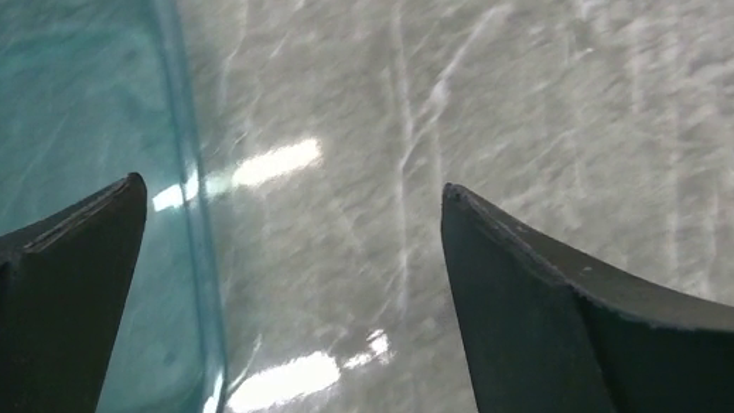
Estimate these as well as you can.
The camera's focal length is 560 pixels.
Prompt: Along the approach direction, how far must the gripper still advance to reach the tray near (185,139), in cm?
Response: 18.6 cm

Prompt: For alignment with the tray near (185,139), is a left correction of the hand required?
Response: Yes

